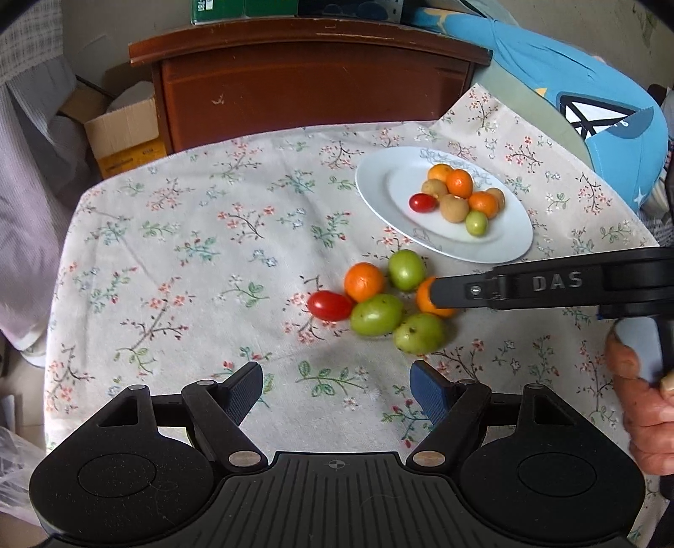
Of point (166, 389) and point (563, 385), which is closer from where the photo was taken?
point (166, 389)

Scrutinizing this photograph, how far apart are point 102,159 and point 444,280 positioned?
0.54 m

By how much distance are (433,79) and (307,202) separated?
0.974ft

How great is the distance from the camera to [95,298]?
0.21 m

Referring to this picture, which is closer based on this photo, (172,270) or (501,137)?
(172,270)

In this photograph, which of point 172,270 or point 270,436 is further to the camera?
point 172,270

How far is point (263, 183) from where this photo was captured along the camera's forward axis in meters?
0.31

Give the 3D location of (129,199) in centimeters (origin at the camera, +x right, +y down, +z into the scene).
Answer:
(-23.6, -10.4, 28.8)

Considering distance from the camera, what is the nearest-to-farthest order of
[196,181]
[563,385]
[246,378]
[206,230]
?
[246,378] → [563,385] → [206,230] → [196,181]

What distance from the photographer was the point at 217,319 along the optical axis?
212 mm

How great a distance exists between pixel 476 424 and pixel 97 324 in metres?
0.26

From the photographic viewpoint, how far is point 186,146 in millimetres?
331

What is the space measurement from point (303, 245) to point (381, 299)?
9.2cm

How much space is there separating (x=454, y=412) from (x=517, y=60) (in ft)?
1.60

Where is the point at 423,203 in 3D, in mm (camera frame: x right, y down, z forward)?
(83, -85, 291)

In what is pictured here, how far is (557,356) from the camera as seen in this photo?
21.4 centimetres

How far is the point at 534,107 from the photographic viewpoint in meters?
0.32

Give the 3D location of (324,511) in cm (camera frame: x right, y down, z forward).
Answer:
(-0.2, 4.0, 4.7)

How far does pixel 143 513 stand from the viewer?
39 millimetres

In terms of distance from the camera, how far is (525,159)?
0.36 m

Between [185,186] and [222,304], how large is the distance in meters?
0.17

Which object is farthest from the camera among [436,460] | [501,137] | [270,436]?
[501,137]

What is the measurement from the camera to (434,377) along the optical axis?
118mm
